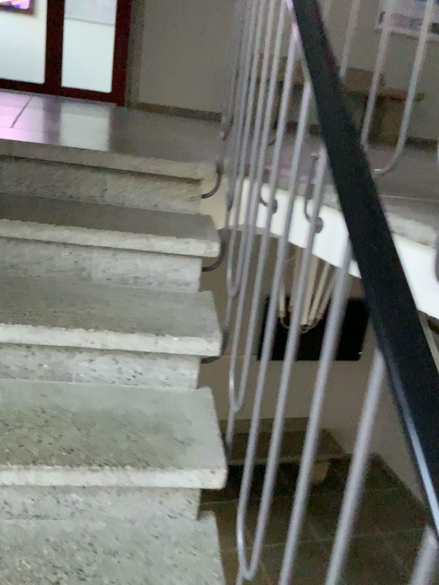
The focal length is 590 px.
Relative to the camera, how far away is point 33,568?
3.61ft

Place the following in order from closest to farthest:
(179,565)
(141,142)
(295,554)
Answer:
(295,554) → (179,565) → (141,142)

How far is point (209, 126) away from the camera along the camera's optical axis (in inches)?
100

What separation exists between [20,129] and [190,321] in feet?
5.03

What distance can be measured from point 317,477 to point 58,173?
1.43 metres

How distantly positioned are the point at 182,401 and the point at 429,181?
1386mm

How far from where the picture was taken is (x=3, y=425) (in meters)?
1.24

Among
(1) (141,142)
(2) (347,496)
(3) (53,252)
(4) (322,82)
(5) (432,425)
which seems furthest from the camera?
(1) (141,142)

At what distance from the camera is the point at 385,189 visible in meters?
1.79

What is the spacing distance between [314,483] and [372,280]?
32cm

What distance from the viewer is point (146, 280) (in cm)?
166

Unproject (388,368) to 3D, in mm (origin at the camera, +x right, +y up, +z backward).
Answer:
(156, -70, -537)

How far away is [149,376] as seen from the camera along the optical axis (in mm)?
1457

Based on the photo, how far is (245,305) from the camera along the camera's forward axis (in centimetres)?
120

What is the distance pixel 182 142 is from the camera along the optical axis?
88.7 inches

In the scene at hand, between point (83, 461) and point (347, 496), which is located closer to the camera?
point (347, 496)

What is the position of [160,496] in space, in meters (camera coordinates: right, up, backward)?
(-0.13, -0.44, -1.25)

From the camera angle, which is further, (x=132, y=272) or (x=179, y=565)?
(x=132, y=272)

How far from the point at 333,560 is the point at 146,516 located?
698mm

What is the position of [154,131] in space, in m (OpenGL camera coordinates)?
(-0.26, 0.64, -2.37)

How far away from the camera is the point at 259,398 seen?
105 cm

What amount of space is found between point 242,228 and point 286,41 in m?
0.42

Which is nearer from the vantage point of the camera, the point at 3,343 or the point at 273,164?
the point at 273,164
